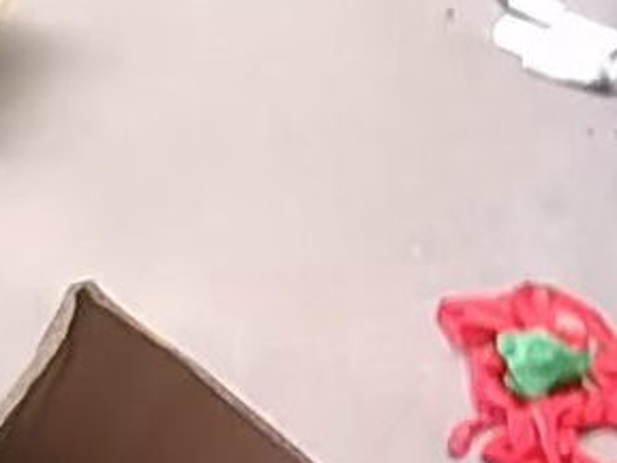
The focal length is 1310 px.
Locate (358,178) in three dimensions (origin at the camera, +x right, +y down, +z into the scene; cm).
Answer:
(8.6, -8.7, 219.1)

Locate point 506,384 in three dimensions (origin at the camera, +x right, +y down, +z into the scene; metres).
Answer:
(0.281, 0.217, 1.830)

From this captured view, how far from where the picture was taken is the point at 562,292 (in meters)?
1.976

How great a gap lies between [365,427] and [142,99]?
737mm

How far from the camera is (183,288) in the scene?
2099mm

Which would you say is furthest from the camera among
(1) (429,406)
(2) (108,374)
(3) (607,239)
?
(3) (607,239)

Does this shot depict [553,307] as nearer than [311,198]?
Yes

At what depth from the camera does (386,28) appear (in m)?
2.393

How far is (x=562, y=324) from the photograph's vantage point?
1939mm

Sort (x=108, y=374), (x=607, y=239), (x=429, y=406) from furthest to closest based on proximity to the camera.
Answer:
(x=607, y=239)
(x=429, y=406)
(x=108, y=374)

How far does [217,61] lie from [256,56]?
0.223 feet

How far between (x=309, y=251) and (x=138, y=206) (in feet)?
1.004

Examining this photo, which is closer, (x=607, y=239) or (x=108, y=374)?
(x=108, y=374)

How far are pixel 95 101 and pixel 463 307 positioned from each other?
75.2cm

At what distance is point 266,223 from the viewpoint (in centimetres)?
217.5

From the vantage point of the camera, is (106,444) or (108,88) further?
(108,88)

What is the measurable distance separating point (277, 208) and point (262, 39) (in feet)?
1.113

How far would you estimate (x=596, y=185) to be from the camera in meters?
2.141

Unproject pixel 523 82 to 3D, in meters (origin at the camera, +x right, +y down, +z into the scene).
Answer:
(0.380, -0.262, 2.288)

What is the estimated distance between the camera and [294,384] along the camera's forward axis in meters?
1.931

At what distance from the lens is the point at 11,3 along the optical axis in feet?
7.430

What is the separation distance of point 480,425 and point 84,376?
1164 mm

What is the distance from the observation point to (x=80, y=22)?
2.293 meters
